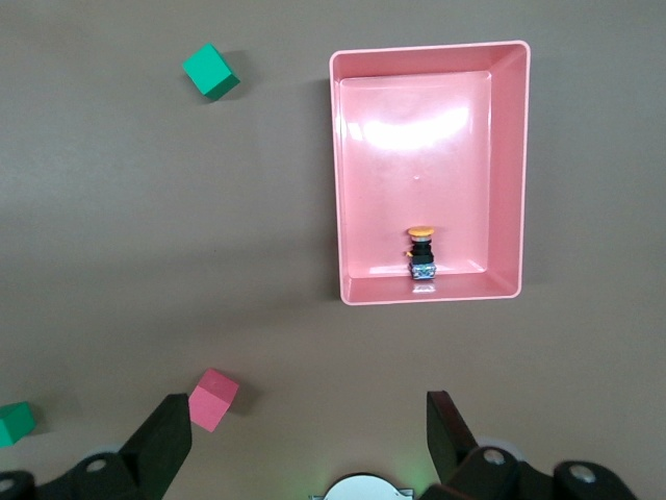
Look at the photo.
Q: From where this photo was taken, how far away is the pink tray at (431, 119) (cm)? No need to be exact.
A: I'd say 59 centimeters.
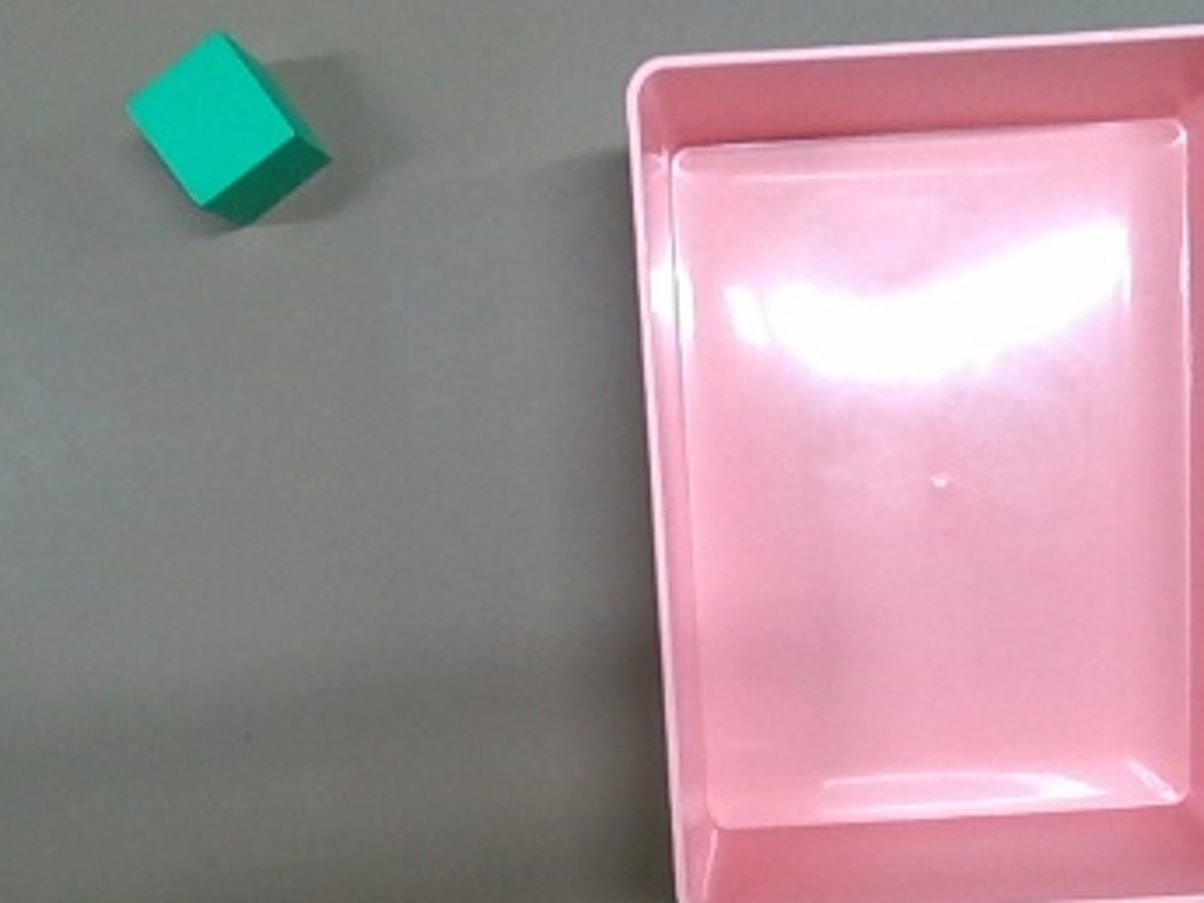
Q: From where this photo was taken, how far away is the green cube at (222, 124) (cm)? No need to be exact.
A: I'd say 53 centimeters.
